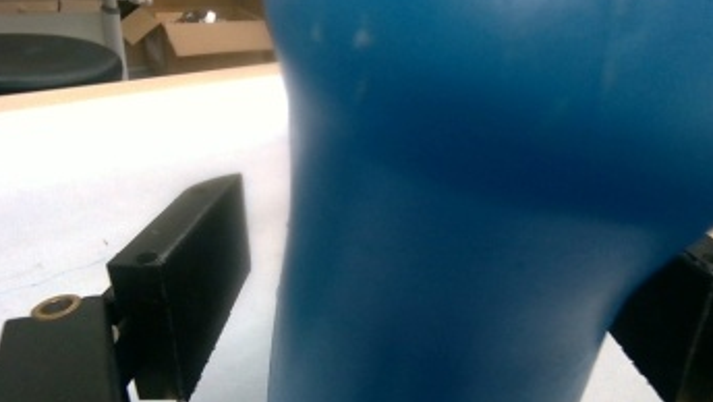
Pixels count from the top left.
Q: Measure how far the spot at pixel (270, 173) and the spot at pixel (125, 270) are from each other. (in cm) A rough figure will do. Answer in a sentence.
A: The spot at pixel (125, 270) lies at a distance from the spot at pixel (270, 173) of about 24 centimetres.
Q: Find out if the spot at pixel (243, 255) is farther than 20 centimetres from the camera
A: no
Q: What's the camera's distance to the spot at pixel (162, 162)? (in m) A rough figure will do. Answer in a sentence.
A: Along the camera's viewing axis, the spot at pixel (162, 162) is 0.30 metres out.
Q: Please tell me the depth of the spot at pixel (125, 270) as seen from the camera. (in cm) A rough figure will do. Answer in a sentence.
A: The spot at pixel (125, 270) appears at a camera distance of 7 centimetres.
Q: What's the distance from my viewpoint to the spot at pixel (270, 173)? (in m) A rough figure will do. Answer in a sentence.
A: The range from the camera to the spot at pixel (270, 173) is 0.30 metres.
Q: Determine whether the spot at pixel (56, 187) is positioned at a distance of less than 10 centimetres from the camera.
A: no
